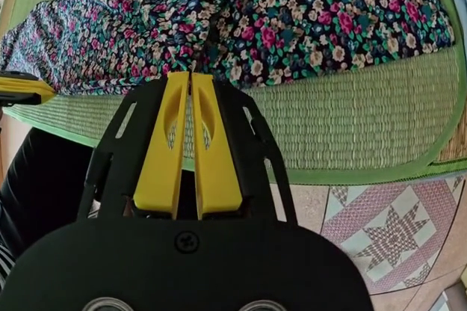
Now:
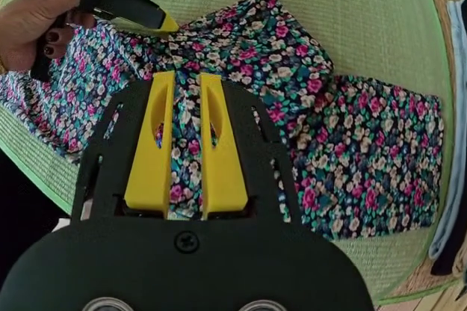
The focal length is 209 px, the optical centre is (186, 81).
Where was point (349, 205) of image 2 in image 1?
[321, 33]
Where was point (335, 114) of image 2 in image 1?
out of view
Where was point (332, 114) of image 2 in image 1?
out of view
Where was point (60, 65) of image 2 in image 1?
[60, 37]
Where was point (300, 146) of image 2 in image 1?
out of view
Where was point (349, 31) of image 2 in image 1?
out of view
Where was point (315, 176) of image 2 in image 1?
[267, 14]
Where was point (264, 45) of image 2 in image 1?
out of view
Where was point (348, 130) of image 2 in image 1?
out of view
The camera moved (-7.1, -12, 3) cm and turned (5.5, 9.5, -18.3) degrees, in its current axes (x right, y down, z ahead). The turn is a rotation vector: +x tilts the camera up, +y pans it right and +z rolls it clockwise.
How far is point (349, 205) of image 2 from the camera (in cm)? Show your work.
Match in image 1: (321, 33)
Lens distortion: too large to triangulate
Depth ≈ 15.7 cm
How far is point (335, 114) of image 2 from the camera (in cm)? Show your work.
Match in image 1: out of view, so can't triangulate
Depth ≈ 19.3 cm
